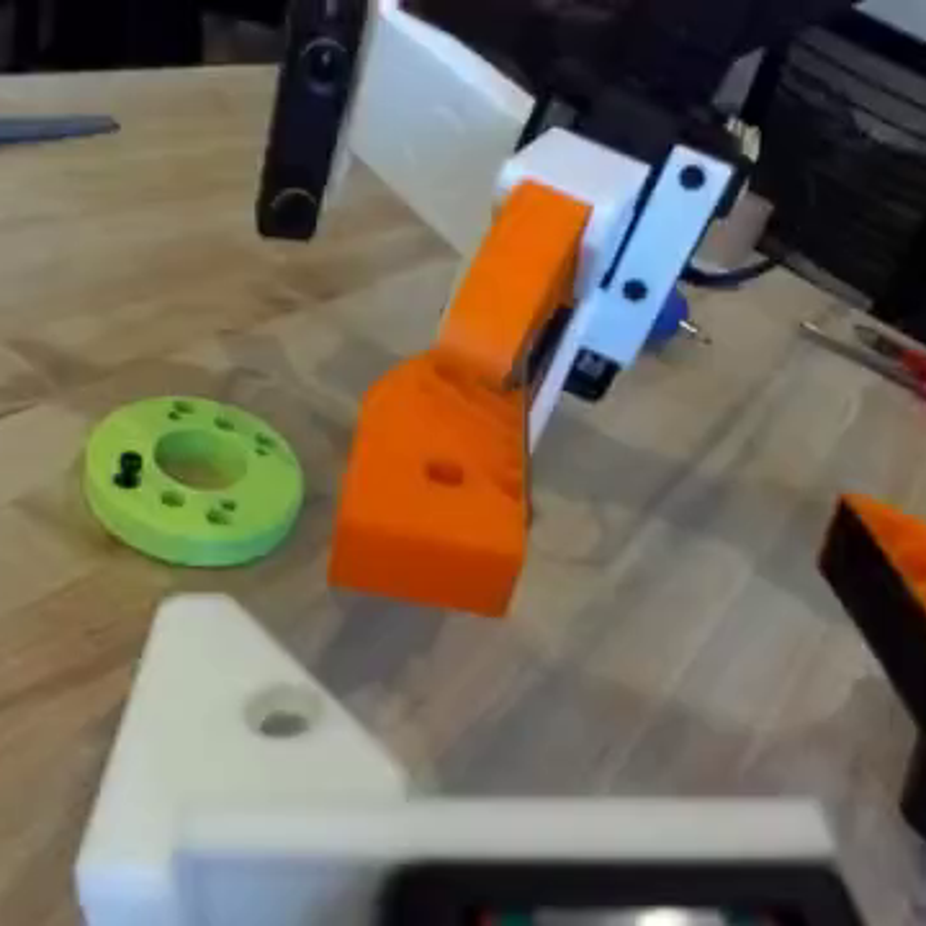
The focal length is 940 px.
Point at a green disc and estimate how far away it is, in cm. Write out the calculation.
Position in the image: (194, 487)
Opposite edges: (86, 481), (302, 481)
Apparent size = 302 − 86 = 216 px
Real size ≈ 8.6 cm
Distance = focal length × real size ÷ apparent size = 940 × 8.6 ÷ 216 = 37.4 cm
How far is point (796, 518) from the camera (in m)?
0.538
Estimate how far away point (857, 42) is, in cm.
150.4
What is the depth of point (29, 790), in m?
0.277
